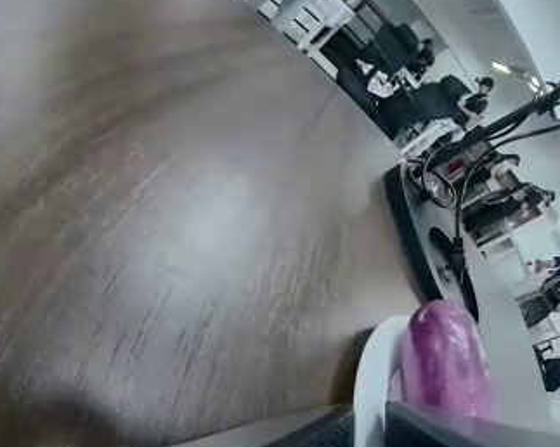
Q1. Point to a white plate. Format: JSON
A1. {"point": [375, 409]}

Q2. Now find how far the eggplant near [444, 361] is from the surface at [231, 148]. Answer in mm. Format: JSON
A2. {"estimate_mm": 162}

